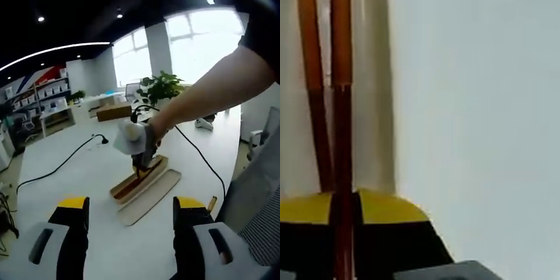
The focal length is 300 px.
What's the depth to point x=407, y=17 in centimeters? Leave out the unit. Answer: 14.1
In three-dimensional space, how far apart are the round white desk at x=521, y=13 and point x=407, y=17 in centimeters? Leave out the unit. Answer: 7.5
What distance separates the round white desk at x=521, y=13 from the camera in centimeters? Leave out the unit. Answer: 16.4
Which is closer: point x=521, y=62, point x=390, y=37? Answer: point x=390, y=37
